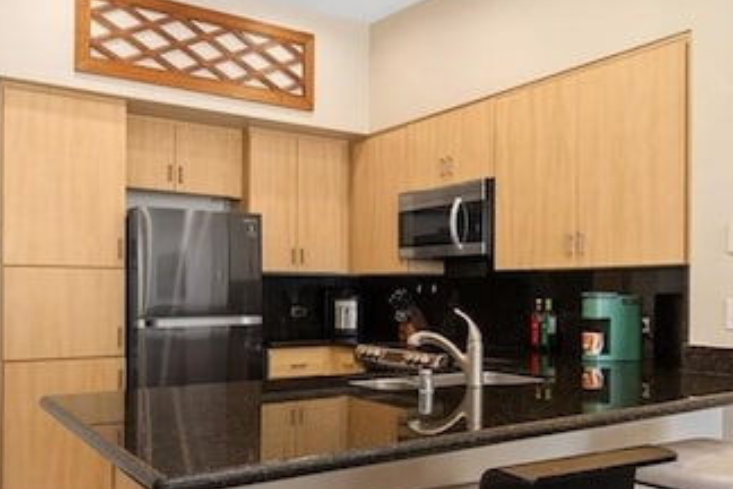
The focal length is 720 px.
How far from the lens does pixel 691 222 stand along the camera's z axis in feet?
9.31

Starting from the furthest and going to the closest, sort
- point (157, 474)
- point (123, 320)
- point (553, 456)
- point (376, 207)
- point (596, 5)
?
point (376, 207) → point (123, 320) → point (596, 5) → point (553, 456) → point (157, 474)

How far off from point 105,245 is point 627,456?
10.1 ft

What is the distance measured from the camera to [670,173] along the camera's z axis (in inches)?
115

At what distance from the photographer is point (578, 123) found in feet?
10.8

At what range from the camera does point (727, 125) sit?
2.74 metres

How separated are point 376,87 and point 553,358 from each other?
2169 mm

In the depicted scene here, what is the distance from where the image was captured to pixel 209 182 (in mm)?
4484

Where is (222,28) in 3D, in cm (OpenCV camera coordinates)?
(-80, -119, 417)

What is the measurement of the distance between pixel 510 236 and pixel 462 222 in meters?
0.31

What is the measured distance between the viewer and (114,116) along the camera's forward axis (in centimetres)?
390

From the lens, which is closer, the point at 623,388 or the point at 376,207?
the point at 623,388

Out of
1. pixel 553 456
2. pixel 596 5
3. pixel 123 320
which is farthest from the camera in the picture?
pixel 123 320

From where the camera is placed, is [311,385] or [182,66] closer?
[311,385]

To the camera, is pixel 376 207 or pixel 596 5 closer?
pixel 596 5

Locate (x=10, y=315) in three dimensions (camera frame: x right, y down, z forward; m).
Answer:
(-1.75, 0.36, 3.54)

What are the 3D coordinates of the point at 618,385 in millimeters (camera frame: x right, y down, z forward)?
(814, 460, 2286)

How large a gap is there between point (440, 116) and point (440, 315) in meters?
1.22

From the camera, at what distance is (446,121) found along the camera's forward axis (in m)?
4.06

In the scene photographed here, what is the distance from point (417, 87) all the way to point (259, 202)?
1.17 m

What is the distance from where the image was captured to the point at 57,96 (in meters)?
3.74

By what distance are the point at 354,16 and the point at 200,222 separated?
166cm

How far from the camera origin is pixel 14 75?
3561 mm
